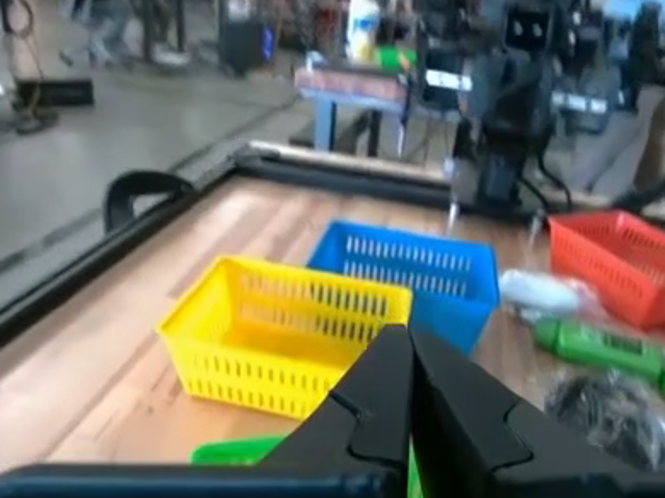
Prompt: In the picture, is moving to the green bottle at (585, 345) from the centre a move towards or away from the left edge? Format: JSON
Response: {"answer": "away from"}

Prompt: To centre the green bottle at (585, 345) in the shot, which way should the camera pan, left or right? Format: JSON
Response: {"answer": "right"}

